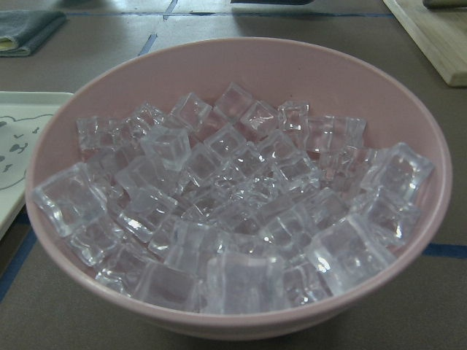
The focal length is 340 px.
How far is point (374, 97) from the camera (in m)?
0.208
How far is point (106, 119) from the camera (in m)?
0.204
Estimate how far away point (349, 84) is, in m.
0.221
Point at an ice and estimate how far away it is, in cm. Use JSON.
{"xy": [244, 282], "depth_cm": 12.7}
